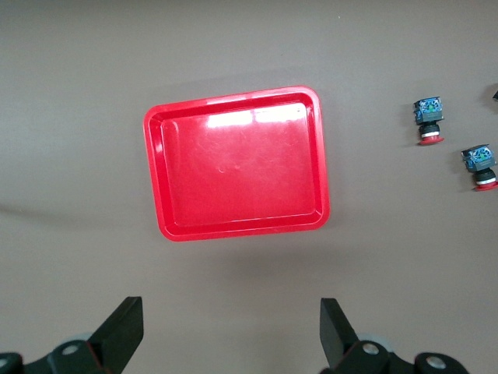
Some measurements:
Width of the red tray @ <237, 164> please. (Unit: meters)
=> 0.333 m
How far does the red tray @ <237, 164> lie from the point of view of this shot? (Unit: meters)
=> 0.591 m
